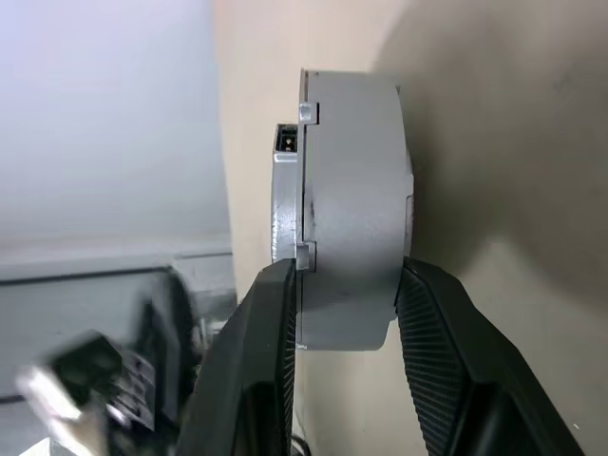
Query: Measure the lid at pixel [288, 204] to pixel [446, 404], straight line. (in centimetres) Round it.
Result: The distance is about 6cm.
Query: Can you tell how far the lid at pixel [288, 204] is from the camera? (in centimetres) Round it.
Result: It's roughly 10cm from the lens.
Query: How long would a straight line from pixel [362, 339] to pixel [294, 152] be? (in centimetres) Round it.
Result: They're about 5cm apart.
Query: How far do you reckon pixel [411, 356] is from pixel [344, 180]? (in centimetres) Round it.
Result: The distance is about 4cm.
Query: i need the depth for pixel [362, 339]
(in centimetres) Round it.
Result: The depth is 10cm.
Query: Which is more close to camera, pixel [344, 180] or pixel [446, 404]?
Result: Pixel [446, 404] is the nearer one.
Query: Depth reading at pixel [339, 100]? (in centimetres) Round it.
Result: Around 10cm.
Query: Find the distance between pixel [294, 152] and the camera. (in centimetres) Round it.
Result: The depth is 10cm.
